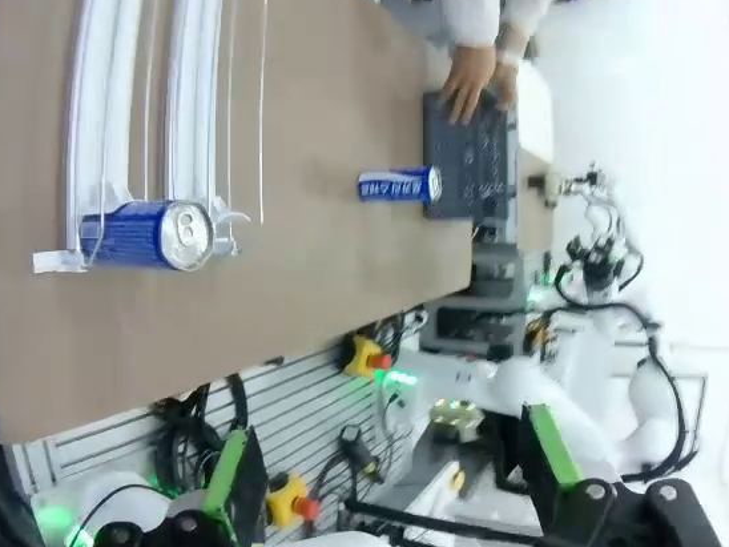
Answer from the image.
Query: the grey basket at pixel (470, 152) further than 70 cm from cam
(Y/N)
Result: Y
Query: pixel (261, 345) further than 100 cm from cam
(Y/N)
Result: N
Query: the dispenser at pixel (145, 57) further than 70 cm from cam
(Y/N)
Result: N
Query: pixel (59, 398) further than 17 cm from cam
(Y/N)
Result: Y
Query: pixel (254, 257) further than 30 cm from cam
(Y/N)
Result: Y
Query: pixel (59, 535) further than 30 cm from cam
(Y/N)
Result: Y
